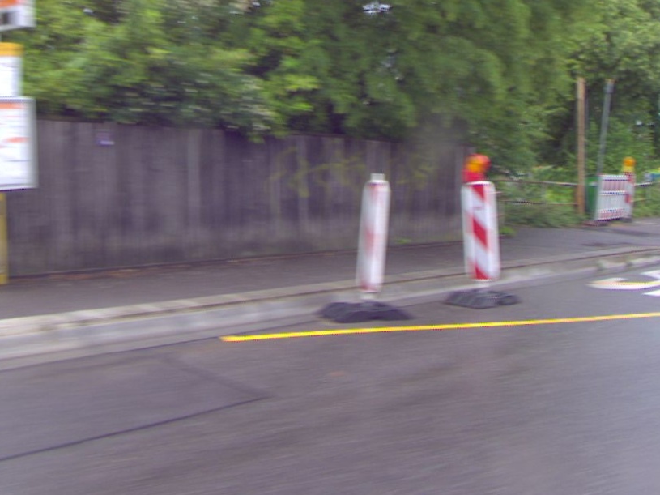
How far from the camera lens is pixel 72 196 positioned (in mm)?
8627

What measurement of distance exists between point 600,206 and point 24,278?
1511 cm

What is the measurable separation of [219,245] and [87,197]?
6.98ft

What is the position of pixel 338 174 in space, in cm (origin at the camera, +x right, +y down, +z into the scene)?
(10, -105, 1209)

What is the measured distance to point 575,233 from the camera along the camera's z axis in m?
15.1

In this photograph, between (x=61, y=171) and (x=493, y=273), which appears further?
(x=493, y=273)

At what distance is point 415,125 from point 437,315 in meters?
5.69

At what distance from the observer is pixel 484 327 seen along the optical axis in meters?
7.44

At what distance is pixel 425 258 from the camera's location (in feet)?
35.6

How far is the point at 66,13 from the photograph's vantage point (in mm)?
9481

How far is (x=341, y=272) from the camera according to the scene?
859cm

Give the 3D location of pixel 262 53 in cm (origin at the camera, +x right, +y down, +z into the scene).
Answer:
(-95, -266, 1119)

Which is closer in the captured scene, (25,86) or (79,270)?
(25,86)

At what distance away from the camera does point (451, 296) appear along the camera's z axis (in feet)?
29.3

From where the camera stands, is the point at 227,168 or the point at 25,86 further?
the point at 227,168

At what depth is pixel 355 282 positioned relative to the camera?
25.9 ft

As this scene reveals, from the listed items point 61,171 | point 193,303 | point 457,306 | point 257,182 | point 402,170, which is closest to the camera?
point 193,303

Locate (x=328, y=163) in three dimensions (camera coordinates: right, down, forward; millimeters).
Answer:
(-50, -1192, 11855)

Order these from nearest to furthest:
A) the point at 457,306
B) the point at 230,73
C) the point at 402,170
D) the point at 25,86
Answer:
the point at 25,86 → the point at 457,306 → the point at 230,73 → the point at 402,170

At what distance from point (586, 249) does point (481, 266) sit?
441 cm

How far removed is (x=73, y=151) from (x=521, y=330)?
490 cm

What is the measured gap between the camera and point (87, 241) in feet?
28.9

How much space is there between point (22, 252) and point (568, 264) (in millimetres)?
7697
